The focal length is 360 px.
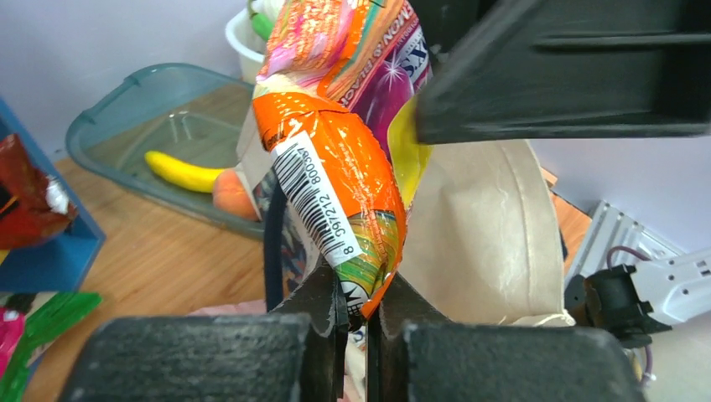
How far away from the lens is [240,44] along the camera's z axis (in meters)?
0.552

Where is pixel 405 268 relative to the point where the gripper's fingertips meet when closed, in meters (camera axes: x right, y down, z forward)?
(0.060, 0.070, 0.342)

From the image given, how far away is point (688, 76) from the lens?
9.5 cm

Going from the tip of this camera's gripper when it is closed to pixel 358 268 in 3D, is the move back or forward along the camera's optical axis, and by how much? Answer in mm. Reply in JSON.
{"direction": "back", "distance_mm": 60}

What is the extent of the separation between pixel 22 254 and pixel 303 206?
541mm

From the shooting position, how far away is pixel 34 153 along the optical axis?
34.7 centimetres

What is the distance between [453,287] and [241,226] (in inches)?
10.70

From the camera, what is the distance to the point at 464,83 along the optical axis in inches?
3.34

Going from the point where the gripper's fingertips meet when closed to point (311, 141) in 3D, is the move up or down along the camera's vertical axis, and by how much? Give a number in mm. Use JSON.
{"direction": "up", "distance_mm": 33}

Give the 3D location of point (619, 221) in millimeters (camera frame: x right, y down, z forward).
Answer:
(494, 33, 689)

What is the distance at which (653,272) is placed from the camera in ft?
1.349

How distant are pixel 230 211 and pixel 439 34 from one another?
0.390 meters

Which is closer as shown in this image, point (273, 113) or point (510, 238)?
point (273, 113)

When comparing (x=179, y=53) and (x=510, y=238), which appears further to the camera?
(x=179, y=53)

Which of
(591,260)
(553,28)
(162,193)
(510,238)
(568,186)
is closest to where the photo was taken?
(553,28)

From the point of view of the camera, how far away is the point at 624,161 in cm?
65.5

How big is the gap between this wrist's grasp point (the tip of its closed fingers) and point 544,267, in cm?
21.8

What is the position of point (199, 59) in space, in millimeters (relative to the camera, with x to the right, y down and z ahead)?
(-303, -271, 669)

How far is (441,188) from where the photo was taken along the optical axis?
0.433 metres

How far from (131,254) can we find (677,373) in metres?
0.797

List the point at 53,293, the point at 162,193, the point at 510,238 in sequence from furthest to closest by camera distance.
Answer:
1. the point at 162,193
2. the point at 53,293
3. the point at 510,238

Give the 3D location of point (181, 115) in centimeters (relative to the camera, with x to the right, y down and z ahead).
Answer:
(-31.9, -15.8, 63.6)

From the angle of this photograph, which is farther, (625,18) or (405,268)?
(405,268)

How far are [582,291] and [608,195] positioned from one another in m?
0.263

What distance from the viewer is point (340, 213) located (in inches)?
3.53

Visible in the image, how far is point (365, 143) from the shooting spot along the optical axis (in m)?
0.095

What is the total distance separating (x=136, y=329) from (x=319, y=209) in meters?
0.059
